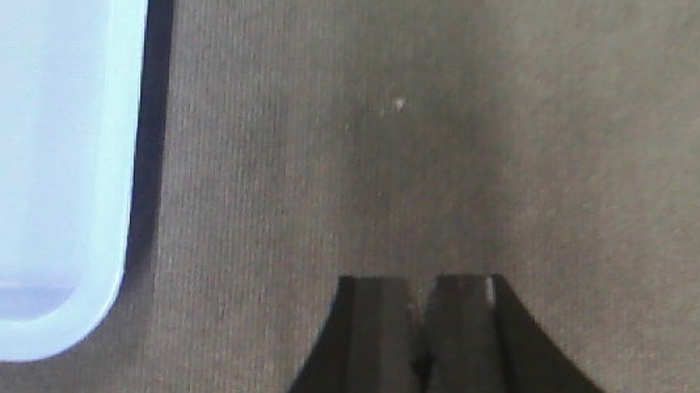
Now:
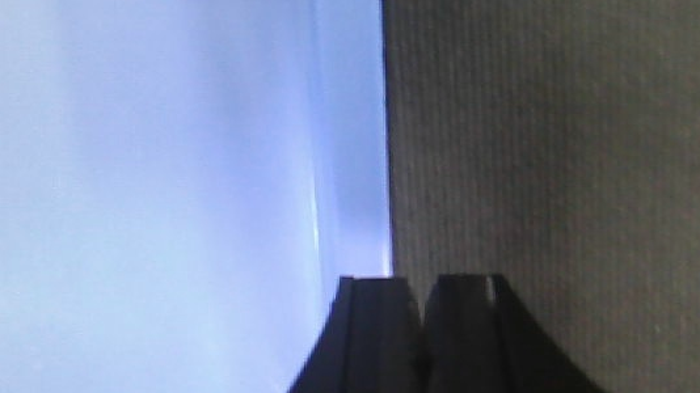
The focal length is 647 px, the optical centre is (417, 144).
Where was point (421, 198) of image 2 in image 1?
[181, 46]
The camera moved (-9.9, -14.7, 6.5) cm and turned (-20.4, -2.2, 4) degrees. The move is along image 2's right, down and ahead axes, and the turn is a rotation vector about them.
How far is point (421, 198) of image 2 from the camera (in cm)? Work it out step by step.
Same point in image 1: (181, 46)
Lens distortion: small
With the camera's turn undone = (181, 46) rotated by (20.4, 2.2, -4) degrees = (166, -192)
Shift in y = -192 − 198 = -390 px
Pixels from centre = -192 − 144 = -336 px
Depth = (focal length × move down − pixels from centre × move ahead) / shift = (647 × (-14.7) − (-336) × 6.5) / (-390) = (-9510.9 − (-2184)) / (-390) = -7326.9 / (-390) = 18.8 cm
